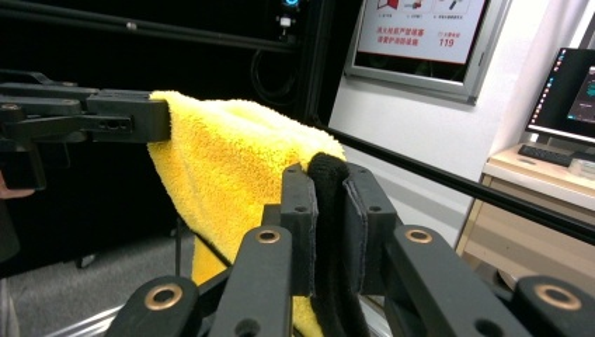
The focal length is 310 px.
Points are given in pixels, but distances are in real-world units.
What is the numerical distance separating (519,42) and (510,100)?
18.9 centimetres

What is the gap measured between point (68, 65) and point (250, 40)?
23.43 inches

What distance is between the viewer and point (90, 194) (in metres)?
1.191

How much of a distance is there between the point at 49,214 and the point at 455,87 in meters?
1.601

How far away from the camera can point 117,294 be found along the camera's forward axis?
4.074 feet

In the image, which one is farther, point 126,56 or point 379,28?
point 379,28

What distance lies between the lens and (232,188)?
0.155 meters

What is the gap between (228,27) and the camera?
1164 millimetres

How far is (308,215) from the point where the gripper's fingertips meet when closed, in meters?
0.037

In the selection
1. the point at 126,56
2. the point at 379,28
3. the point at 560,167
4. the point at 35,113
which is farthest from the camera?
the point at 379,28

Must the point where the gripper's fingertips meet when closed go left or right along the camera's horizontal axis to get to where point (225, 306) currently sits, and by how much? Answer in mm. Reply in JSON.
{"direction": "left", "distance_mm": 20}

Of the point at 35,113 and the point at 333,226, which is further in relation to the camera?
the point at 35,113

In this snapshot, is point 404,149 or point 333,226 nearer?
point 333,226

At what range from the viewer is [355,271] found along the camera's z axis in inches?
3.21

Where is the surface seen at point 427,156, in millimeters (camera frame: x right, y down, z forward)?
(554, -49, 1293)

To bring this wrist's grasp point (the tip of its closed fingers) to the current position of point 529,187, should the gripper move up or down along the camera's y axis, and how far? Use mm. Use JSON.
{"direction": "down", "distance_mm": 60}

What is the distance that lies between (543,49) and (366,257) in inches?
56.85

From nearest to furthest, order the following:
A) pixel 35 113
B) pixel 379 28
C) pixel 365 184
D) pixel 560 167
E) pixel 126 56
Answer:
pixel 365 184 < pixel 35 113 < pixel 126 56 < pixel 560 167 < pixel 379 28

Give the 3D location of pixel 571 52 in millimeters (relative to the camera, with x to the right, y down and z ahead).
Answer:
(1119, -470, 1235)

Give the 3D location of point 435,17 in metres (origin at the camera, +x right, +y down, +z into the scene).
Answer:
(0.537, -0.583, 1.173)

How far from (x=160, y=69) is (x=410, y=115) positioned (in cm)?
101.6

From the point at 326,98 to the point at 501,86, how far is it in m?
0.692

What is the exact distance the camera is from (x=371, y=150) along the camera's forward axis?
115.3cm

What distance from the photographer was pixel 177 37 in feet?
3.204

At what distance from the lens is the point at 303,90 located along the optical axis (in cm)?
134.8

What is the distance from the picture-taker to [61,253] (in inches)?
48.07

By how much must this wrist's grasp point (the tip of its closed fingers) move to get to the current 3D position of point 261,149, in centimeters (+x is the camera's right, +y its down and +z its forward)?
(-2.3, -1.4, 1.1)
